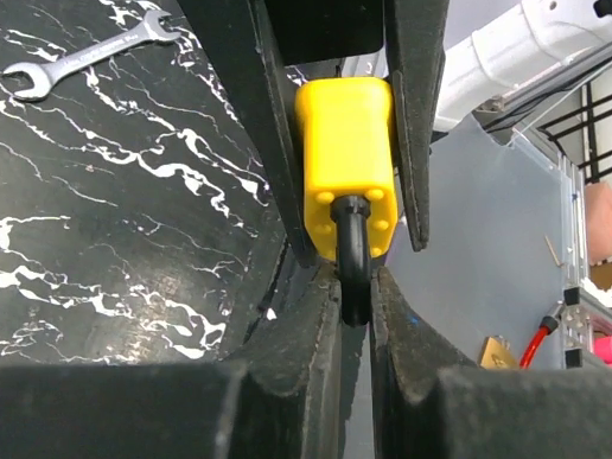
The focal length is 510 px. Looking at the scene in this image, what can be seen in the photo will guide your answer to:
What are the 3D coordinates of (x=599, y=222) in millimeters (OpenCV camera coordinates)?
(1393, -32, 2288)

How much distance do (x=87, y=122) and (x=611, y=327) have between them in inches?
33.80

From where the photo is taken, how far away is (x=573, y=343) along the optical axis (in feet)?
2.558

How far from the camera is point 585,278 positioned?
876 millimetres

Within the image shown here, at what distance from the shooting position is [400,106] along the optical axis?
0.452ft

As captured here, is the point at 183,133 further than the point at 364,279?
Yes

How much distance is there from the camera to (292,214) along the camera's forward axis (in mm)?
152

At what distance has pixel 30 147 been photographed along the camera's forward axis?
0.438m

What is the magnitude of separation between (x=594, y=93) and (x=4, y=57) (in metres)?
3.306

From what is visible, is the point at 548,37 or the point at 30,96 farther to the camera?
the point at 30,96

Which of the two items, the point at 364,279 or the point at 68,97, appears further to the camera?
the point at 68,97

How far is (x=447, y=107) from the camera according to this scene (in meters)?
0.478

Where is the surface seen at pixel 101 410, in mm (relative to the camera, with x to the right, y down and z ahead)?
(-13, 11, 34)

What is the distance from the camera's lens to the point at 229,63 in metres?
0.135

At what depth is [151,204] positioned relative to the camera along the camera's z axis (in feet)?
1.573

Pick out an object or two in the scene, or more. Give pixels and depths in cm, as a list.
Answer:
- yellow padlock (346, 148): 13.6 cm

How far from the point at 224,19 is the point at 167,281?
36.3 cm

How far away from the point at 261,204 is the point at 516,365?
1.378ft
